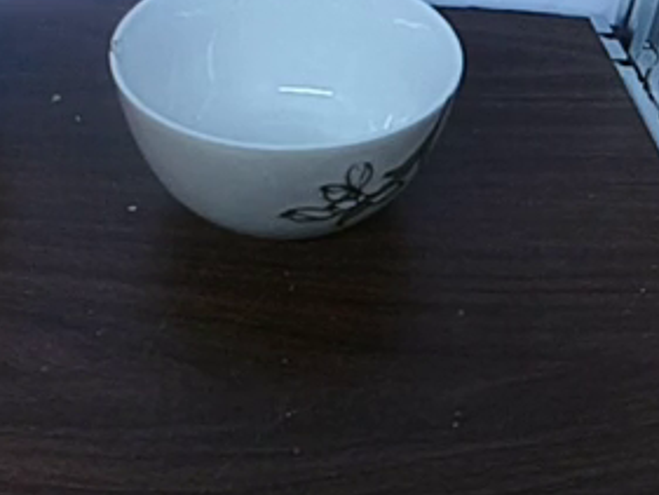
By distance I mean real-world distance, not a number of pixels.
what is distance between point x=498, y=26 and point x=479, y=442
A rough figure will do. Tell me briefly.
roughly 253 millimeters
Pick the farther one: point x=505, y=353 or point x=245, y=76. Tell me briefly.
Looks like point x=245, y=76.
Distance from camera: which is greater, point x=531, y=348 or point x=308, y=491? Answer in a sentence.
My answer is point x=531, y=348.
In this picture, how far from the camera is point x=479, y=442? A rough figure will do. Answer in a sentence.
I'd estimate 228 millimeters.
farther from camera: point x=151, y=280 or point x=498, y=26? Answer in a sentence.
I think point x=498, y=26.
